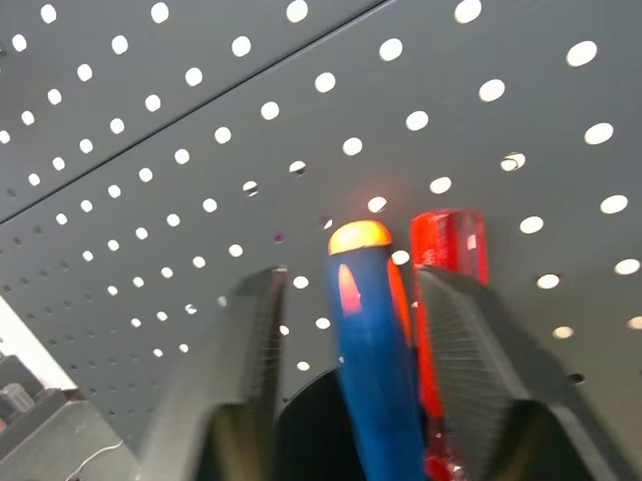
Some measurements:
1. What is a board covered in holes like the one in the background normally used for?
Hanging tools and other items.
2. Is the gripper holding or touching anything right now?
Its fingers are on either side of a blue and orange handle-like object and a red one, but it isn't clear whether they are touching either.
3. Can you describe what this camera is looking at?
Two blurry gripper fingers reach in from the bottom of the view, with a blue and orange handle-like object and a shiny translucent red one between them. Behind them is a dark grey panel full of round holes, with a seam running diagonally across it. A grey surface with a thin pale cord is partly visible at the lower left.
4. Between the dark grey perforated pegboard located at <302, 120> and the translucent red screwdriver handle located at <448, 251>, how far is it, in inches?
2.9 in.
5. Work out how far the spot at pixel <506, 313> is from the camera's viewpoint. (Unit: inches)
3.0 in.
